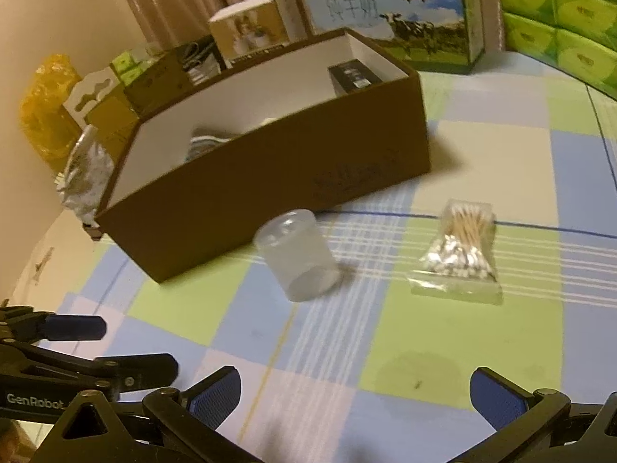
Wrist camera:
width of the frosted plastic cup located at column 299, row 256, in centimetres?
About 5.1 cm
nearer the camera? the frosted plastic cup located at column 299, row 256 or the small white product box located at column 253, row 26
The frosted plastic cup
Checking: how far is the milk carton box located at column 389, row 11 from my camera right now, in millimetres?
About 428 mm
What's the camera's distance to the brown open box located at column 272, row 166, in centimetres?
About 30.2 cm
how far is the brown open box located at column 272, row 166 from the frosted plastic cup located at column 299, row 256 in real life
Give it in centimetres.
About 9.6 cm
